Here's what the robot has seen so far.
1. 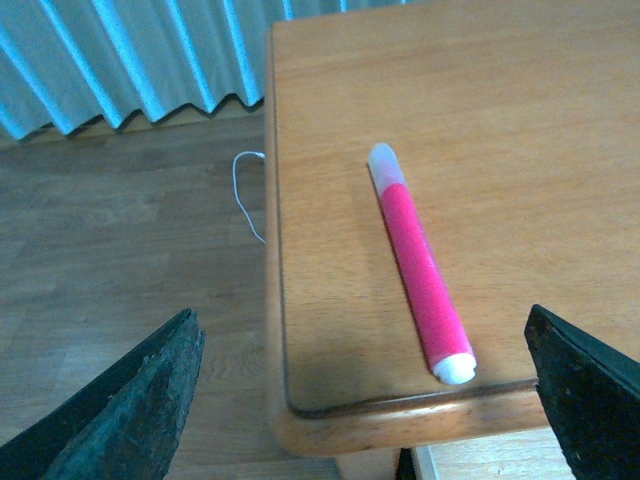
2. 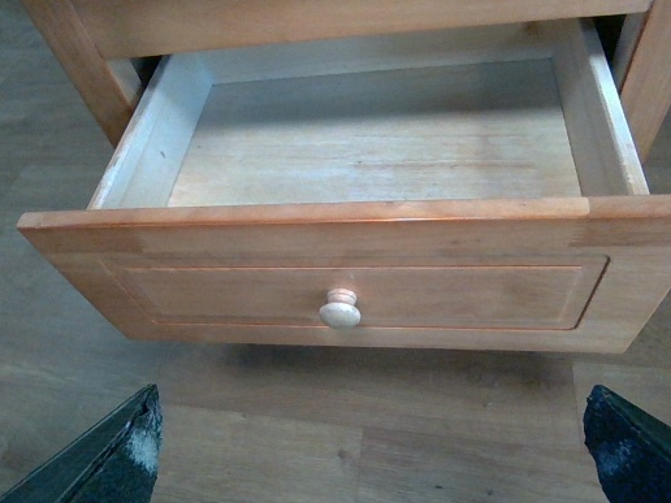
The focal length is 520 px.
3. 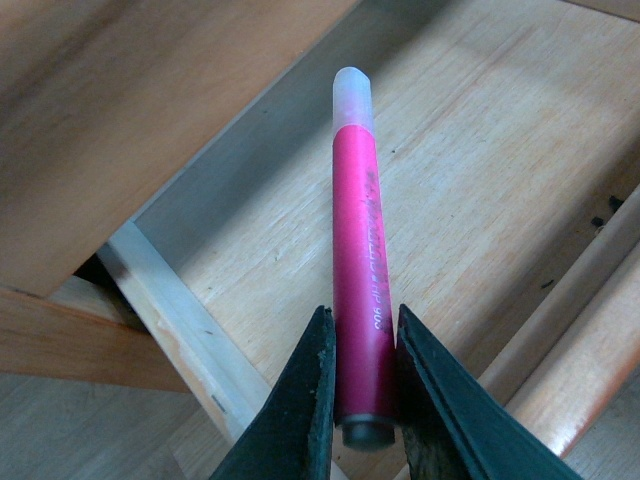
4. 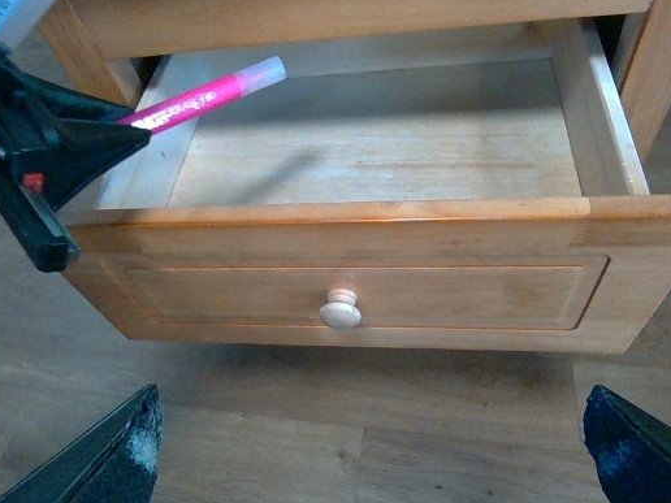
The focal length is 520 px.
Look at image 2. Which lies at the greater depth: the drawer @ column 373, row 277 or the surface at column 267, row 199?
The surface at column 267, row 199
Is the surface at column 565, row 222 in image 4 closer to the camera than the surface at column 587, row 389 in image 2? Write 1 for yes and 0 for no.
1
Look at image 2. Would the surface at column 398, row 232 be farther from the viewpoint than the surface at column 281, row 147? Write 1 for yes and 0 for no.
0
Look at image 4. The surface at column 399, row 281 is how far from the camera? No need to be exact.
0.29 meters
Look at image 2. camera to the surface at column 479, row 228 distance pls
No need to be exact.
0.25 meters
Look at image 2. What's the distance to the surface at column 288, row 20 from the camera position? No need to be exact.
0.35 meters
